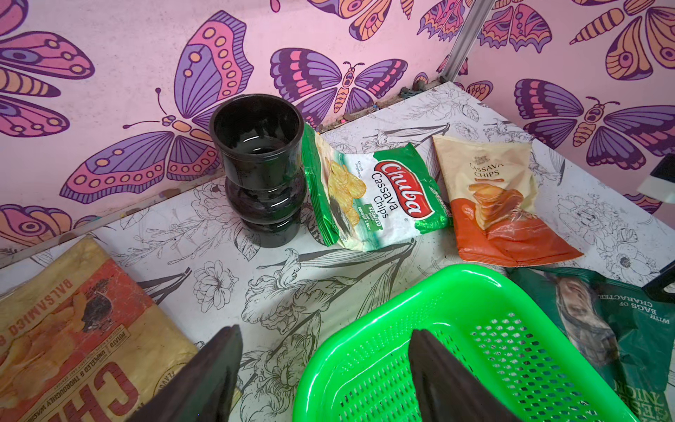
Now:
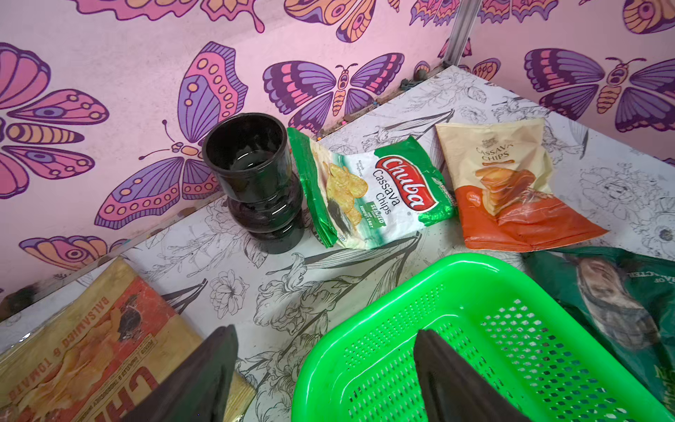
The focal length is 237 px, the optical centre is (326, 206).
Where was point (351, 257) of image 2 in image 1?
[347, 258]
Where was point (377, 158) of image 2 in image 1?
[376, 161]
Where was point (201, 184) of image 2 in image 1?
[189, 164]
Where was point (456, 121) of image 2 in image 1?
[451, 135]
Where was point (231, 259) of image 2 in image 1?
[219, 248]
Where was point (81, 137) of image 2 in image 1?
[57, 92]
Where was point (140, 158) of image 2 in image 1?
[125, 127]
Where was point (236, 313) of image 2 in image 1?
[222, 307]
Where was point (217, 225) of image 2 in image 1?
[205, 211]
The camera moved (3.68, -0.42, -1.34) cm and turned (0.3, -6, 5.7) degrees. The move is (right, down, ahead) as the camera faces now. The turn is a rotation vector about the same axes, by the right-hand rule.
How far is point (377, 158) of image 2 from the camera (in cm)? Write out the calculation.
In image 1: (376, 161)
Lens distortion: small
Without the rotation = (376, 161) rotated by (-0.3, 6, -5.7) degrees = (398, 155)
Disparity in x = 398 - 377 = 21 px
Pixels from centre = 398 - 326 = 72 px
Depth = (focal length × move right - pixels from centre × move ahead) / disparity = (237 × 3.68 - 72 × (-1.34)) / 21 = (872.16 - (-96.48)) / 21 = 968.64 / 21 = 46.1 cm
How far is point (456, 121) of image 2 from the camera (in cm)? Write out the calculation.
In image 1: (451, 135)
Lens distortion: small
Without the rotation = (451, 135) rotated by (-0.3, 6, -5.7) degrees = (476, 118)
Disparity in x = 476 - 456 = 20 px
Pixels from centre = 476 - 326 = 150 px
Depth = (focal length × move right - pixels from centre × move ahead) / disparity = (237 × 3.68 - 150 × (-1.34)) / 20 = (872.16 - (-201)) / 20 = 1073.16 / 20 = 53.7 cm
